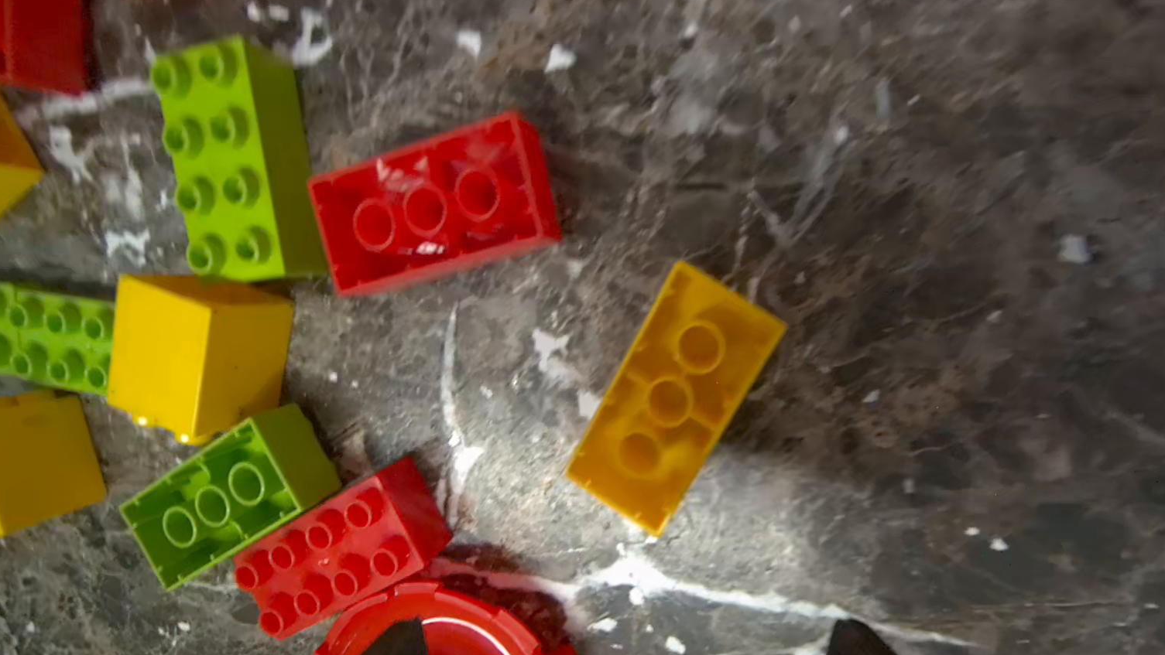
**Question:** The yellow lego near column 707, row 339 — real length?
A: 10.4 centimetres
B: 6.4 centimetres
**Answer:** B: 6.4 centimetres

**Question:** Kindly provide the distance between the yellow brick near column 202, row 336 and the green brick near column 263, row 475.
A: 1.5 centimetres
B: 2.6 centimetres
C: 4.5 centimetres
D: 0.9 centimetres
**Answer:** C: 4.5 centimetres

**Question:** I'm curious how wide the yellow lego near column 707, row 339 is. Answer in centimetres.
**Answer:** 3.1 centimetres.

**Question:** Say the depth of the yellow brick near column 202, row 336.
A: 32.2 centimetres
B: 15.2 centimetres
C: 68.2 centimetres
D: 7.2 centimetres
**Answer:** B: 15.2 centimetres

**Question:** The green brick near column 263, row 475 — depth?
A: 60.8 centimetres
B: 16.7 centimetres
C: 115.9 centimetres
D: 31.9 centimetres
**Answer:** B: 16.7 centimetres

